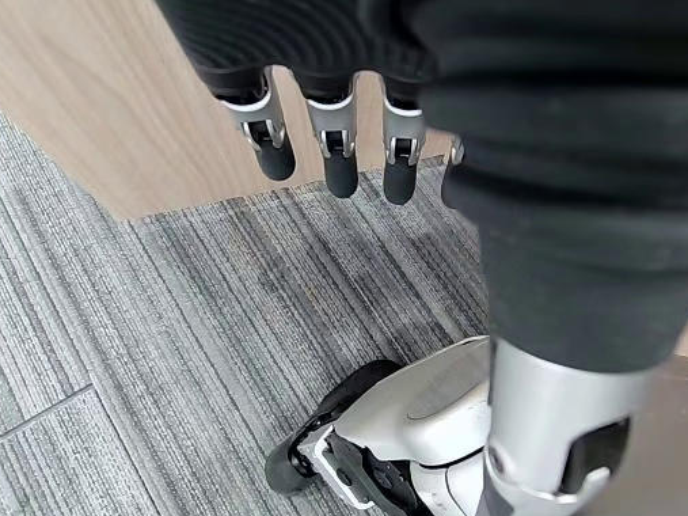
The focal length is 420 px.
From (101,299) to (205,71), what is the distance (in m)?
0.498

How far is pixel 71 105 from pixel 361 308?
0.334 metres

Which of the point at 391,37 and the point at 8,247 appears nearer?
the point at 391,37

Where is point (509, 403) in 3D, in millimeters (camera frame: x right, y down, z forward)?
(31, 27, 76)

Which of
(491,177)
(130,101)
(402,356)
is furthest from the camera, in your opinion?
(402,356)

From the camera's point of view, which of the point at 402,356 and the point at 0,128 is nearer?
the point at 402,356

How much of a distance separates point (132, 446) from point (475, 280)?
17.38 inches

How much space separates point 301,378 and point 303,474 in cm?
10.6

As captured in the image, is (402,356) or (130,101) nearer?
(130,101)

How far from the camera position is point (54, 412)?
1.548 feet

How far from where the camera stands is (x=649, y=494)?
0.090m

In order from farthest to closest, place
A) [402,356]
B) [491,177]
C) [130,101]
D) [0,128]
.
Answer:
[0,128] > [402,356] > [130,101] > [491,177]

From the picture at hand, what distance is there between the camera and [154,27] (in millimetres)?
303

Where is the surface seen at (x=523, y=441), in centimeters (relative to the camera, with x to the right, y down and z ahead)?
(3.4, 3.5, 7.7)

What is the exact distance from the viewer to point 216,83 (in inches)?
4.70

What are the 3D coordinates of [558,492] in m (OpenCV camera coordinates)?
(0.042, 0.046, 0.078)

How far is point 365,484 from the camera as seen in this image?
0.883 ft

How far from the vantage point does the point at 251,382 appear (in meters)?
0.488

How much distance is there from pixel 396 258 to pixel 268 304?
0.171 meters

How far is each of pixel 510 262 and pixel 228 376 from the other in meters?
0.475

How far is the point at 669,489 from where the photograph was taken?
3.51 inches

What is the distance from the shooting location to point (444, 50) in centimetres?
6.0

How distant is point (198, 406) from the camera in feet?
1.572
